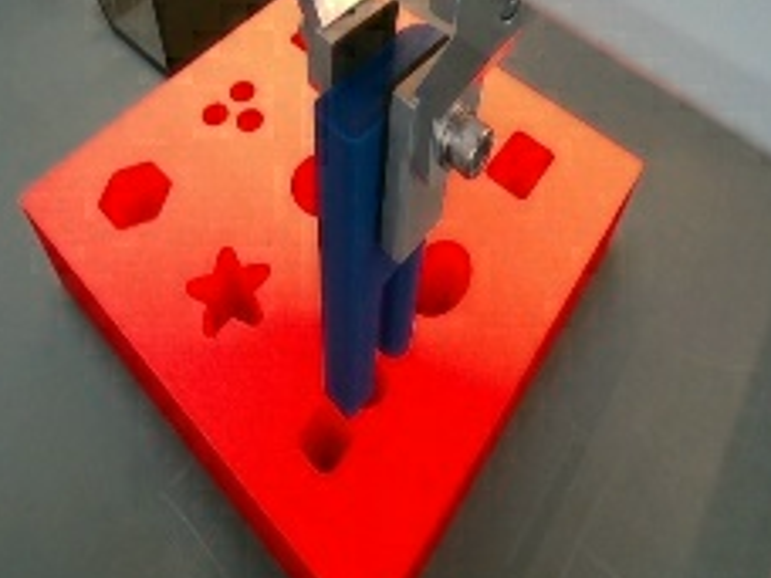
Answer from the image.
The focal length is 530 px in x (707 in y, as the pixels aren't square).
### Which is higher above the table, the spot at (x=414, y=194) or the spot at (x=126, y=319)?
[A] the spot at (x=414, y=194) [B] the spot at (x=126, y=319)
[A] the spot at (x=414, y=194)

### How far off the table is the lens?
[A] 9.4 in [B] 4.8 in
[A] 9.4 in

